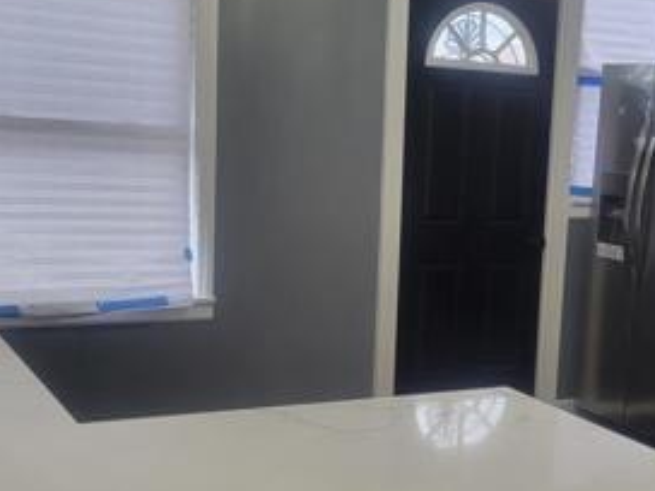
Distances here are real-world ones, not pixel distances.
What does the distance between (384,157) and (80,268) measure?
4.13 ft

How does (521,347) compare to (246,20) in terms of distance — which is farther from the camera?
(521,347)

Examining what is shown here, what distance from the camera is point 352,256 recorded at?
4286 mm

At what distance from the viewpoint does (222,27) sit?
3.96m

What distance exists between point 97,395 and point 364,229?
47.9 inches

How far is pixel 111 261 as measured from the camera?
3943mm

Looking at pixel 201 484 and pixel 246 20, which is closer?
pixel 201 484

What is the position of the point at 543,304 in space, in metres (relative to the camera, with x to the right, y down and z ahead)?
(1.00, 0.27, 4.69)

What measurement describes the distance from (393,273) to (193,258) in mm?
840

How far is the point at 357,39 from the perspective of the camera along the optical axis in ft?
13.7

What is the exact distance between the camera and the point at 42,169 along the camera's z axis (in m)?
3.81

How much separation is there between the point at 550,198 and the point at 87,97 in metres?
2.04

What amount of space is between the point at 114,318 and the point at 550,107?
6.87 ft

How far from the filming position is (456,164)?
4459 millimetres

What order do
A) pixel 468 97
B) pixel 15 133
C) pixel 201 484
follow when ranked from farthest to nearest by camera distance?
pixel 468 97 > pixel 15 133 > pixel 201 484

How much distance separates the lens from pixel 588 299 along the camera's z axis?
4.72 meters

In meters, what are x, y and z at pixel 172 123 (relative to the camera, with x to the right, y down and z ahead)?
(-0.56, -0.45, 3.96)

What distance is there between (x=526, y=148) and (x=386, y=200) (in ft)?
2.44

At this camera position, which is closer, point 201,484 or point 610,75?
point 201,484

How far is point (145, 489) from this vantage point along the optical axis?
4.23 ft

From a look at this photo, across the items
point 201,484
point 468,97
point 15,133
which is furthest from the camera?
point 468,97

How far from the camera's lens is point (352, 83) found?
4.20m

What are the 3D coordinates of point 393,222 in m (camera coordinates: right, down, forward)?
(0.28, -0.10, 4.33)
